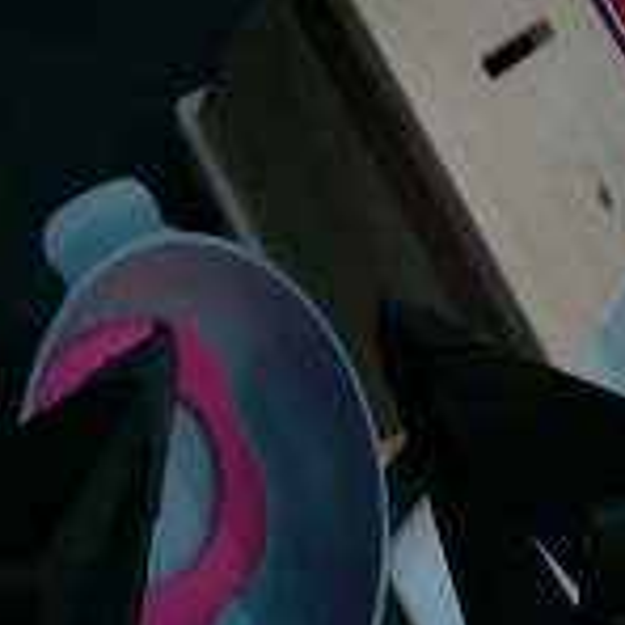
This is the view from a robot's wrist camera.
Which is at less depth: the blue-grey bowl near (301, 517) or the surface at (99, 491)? surface at (99, 491)
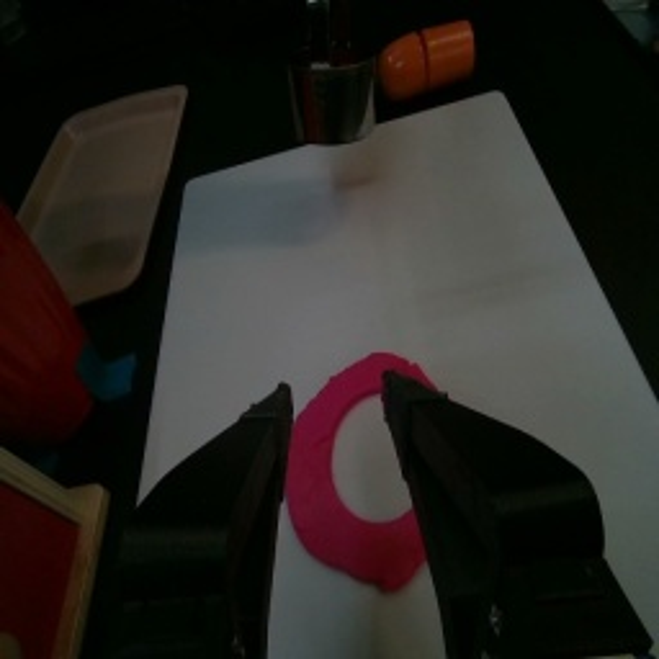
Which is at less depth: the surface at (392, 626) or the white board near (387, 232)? surface at (392, 626)
